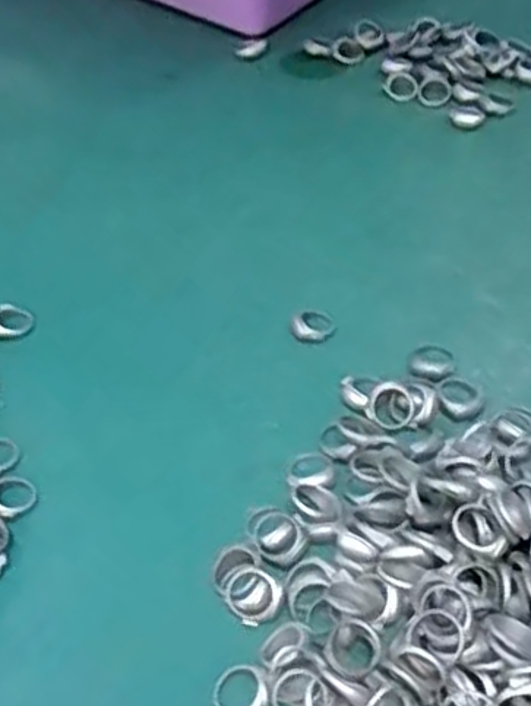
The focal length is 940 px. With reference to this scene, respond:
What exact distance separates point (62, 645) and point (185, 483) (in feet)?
0.307

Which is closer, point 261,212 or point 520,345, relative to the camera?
point 520,345

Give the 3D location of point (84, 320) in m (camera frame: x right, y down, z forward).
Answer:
(-0.102, -0.018, 0.536)

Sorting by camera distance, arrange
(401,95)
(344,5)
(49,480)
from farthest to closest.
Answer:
(344,5)
(401,95)
(49,480)

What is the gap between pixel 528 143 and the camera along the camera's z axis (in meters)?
0.603

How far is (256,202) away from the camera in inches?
22.60

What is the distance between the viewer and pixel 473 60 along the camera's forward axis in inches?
26.23

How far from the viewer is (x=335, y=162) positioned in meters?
0.598

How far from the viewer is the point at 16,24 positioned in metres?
0.737

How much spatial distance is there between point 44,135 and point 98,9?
17.5 cm

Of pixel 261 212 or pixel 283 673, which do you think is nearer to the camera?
pixel 283 673

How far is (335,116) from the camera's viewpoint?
64.0 cm

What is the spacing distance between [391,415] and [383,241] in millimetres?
128

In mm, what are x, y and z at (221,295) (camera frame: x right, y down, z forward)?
(-24, -32, 530)

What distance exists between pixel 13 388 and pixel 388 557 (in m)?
0.225

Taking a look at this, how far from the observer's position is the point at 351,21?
2.387 feet

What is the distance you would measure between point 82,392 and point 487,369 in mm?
209

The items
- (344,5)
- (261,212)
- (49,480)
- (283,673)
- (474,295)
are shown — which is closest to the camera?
(283,673)

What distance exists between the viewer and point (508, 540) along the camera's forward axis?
378 mm

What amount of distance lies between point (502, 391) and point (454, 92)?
0.271 meters

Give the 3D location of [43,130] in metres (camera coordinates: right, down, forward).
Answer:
(-0.150, -0.150, 0.644)

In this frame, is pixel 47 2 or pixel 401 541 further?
pixel 47 2

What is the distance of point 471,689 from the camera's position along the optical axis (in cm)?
35.0
